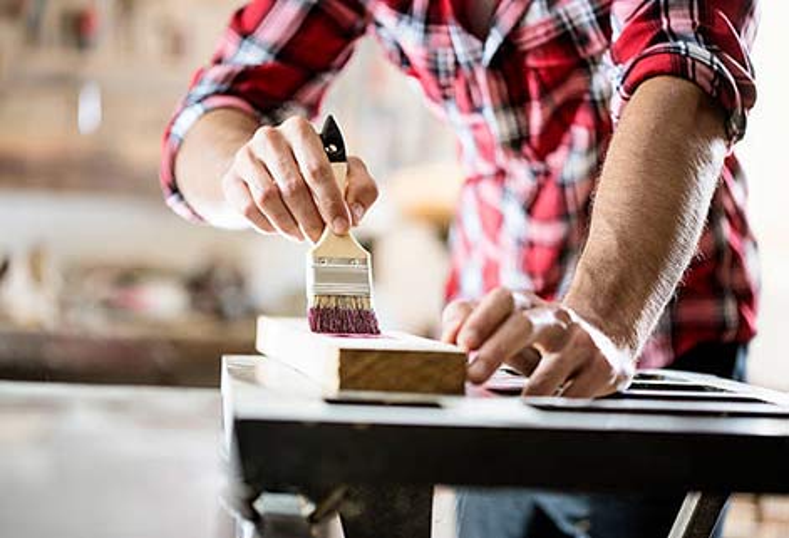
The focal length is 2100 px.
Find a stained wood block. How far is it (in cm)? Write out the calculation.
Pixel: (364, 359)
Opposite edges: (257, 342), (464, 376)
Apparent size = sqrt((464 - 257)**2 + (376 - 342)**2) = 210 px
Actual size ~ 16.2 cm
Depth = focal length * actual size / apparent size = 2100 * 16.2 / 210 = 162.0 cm
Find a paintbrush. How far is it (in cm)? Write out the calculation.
Pixel: (339, 265)
Opposite edges: (330, 116), (342, 332)
Apparent size = sqrt((342 - 330)**2 + (332 - 116)**2) = 216 px
Actual size ~ 18.9 cm
Depth = focal length * actual size / apparent size = 2100 * 18.9 / 216 = 183.8 cm
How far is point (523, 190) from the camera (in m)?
2.338
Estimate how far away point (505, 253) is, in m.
2.393
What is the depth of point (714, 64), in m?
1.951
